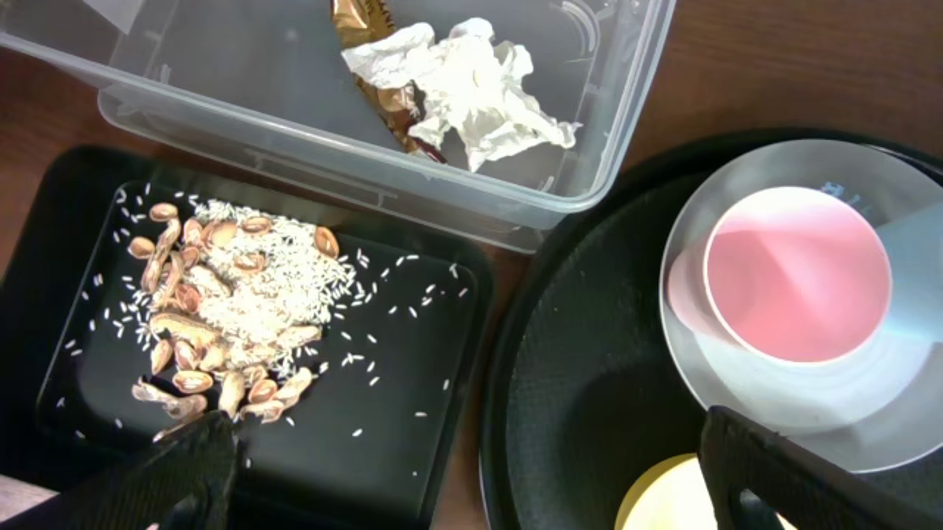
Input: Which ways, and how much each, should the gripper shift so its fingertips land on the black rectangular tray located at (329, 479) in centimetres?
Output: left: 8.4 centimetres, then down: 16.4 centimetres, then forward: 12.5 centimetres
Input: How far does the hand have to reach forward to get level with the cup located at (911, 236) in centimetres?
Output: 19.2 centimetres
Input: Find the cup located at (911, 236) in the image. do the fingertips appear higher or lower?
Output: lower
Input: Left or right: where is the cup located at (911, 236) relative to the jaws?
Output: right
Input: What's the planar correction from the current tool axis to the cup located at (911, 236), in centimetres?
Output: right: 26.2 centimetres, then down: 3.6 centimetres
